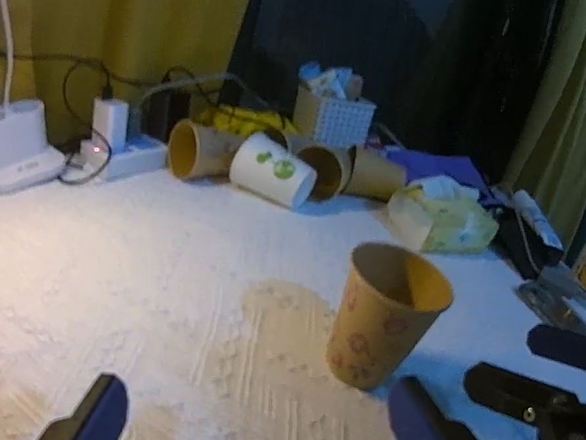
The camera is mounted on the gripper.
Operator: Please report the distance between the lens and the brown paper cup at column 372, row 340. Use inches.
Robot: 9.2 in
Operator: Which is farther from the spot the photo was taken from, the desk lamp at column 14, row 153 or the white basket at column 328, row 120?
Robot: the white basket
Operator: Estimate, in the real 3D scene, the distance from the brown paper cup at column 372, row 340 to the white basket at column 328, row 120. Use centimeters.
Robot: 40.6 cm
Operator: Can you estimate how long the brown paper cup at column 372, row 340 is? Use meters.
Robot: 0.097 m
